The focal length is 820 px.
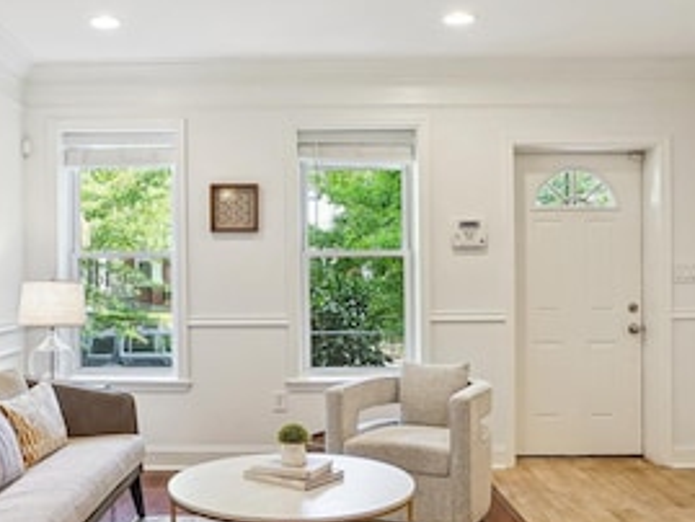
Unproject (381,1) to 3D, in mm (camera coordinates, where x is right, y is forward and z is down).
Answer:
(153, 3962, -1262)

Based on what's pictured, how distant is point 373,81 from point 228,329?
1.82 metres

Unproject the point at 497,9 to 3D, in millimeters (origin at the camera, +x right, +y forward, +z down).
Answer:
(740, 4152, -1268)

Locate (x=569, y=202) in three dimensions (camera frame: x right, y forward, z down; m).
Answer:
(1.43, 5.46, -0.38)

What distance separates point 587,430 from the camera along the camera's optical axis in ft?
18.0

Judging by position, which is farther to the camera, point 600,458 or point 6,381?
point 600,458

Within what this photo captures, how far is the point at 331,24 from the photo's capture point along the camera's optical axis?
4.33m

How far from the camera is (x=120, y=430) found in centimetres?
404

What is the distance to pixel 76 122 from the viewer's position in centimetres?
511

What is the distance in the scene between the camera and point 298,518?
2.71m

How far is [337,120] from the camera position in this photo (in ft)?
17.0

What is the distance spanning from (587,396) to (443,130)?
196 centimetres

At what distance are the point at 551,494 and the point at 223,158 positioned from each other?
2745mm

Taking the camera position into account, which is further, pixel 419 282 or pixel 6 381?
pixel 419 282

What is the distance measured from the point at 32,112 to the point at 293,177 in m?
1.73

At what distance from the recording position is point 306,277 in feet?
17.3

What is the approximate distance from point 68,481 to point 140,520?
38.5 inches

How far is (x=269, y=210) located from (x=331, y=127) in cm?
65

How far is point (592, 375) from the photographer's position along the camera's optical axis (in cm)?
546

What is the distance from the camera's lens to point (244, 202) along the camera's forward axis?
16.8ft

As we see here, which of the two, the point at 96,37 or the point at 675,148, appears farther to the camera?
the point at 675,148
